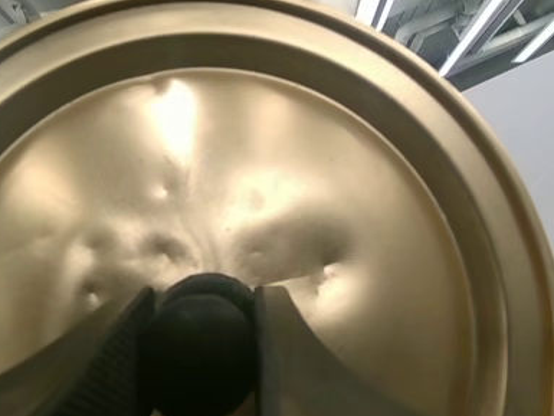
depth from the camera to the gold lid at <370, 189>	14.5 centimetres.
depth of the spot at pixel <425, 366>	14.3 centimetres.
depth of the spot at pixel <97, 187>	14.1 centimetres.
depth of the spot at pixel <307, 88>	14.8 centimetres.
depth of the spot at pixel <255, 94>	14.8 centimetres.
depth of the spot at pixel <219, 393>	11.5 centimetres.
